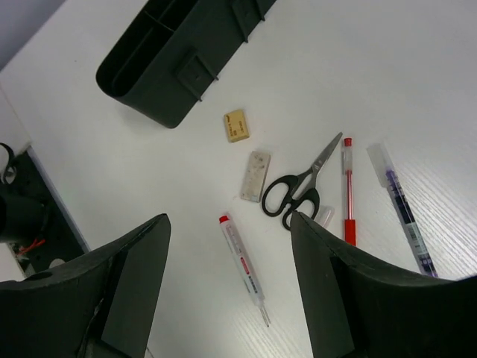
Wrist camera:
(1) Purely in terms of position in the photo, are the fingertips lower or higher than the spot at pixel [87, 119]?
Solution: lower
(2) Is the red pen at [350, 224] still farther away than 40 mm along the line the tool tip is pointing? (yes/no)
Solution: yes
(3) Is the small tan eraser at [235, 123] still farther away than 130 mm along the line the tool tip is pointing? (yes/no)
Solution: yes
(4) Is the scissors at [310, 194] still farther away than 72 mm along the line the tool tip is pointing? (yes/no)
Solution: yes
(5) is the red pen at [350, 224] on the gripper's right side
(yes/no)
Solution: yes
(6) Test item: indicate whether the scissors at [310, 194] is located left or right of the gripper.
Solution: right
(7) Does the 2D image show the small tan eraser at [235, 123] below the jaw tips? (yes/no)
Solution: no
